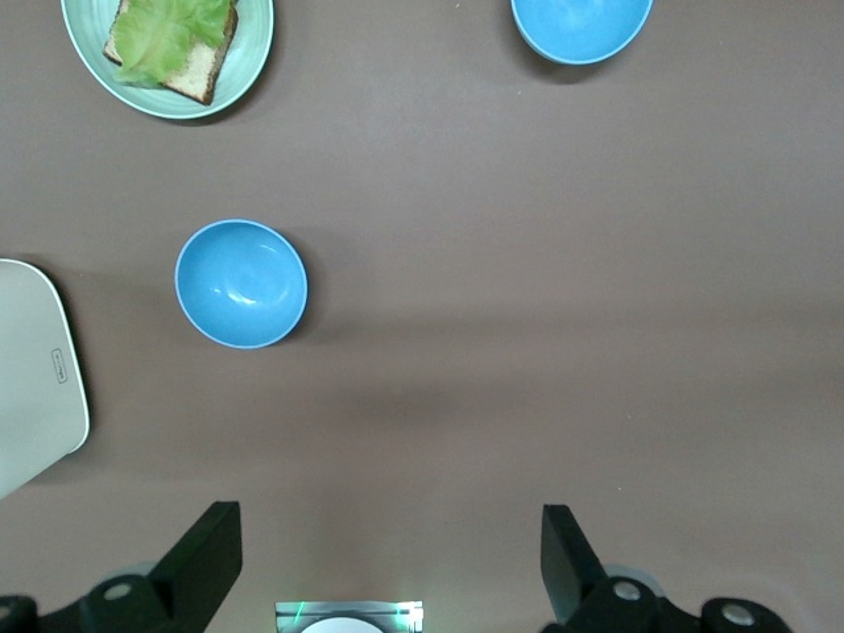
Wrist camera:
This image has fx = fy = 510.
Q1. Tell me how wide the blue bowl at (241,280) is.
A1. 13.5 cm.

